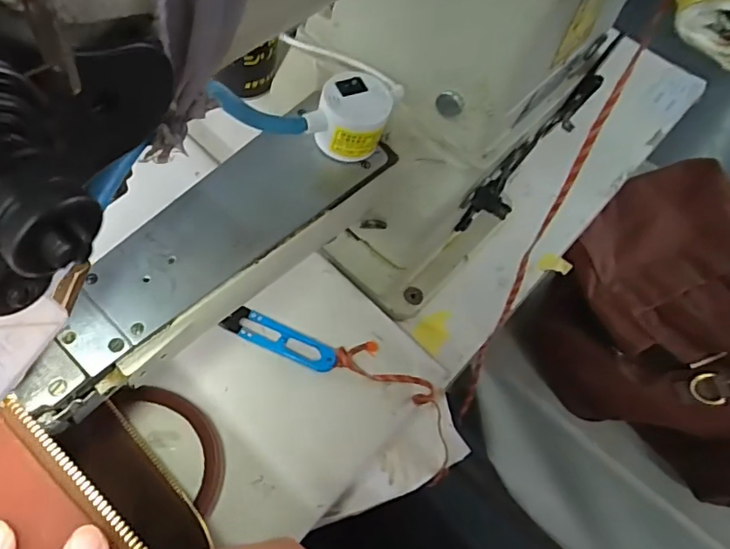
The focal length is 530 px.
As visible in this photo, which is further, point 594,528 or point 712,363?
point 594,528

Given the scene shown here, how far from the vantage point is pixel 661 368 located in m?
0.578

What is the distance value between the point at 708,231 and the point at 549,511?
42.3 cm

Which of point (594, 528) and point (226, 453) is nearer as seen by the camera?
point (226, 453)

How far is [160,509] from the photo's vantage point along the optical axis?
0.302 meters

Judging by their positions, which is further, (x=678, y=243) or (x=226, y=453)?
(x=678, y=243)

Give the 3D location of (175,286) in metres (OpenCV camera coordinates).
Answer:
(-0.088, 0.006, 0.233)

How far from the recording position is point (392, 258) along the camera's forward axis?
376 millimetres

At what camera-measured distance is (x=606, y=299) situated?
2.029 ft

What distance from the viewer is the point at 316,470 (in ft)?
1.118

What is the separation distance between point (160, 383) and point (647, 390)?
47.7cm

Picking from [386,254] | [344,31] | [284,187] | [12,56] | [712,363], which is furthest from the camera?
[712,363]

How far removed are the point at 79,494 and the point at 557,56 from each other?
303 millimetres

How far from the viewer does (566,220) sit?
523 mm

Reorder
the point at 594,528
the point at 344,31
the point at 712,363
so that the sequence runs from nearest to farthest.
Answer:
the point at 344,31 → the point at 712,363 → the point at 594,528

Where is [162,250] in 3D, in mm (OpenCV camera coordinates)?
(-97, -12, 240)

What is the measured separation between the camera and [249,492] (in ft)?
1.070

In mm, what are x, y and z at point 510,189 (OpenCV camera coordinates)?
(128, -78, 513)

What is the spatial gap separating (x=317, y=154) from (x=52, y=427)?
0.183 m

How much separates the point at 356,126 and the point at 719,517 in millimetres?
592

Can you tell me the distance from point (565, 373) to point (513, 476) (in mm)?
238

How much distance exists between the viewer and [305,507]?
1.079 feet

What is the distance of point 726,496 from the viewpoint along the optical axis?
0.594m
